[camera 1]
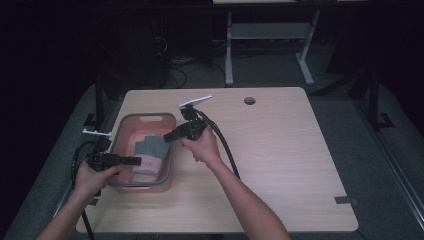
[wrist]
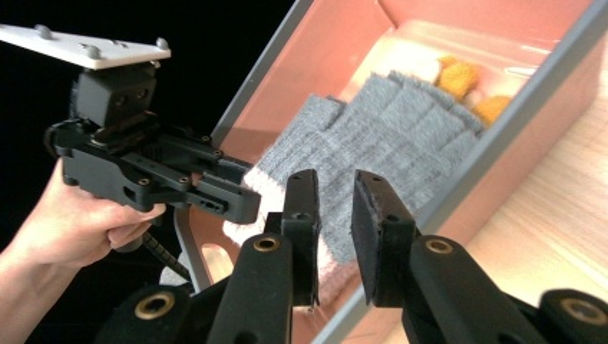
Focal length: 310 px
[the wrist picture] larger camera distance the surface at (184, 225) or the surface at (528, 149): surface at (184, 225)
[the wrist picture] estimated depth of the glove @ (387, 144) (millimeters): 180
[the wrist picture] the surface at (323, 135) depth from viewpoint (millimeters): 202
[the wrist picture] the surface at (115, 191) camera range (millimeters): 189
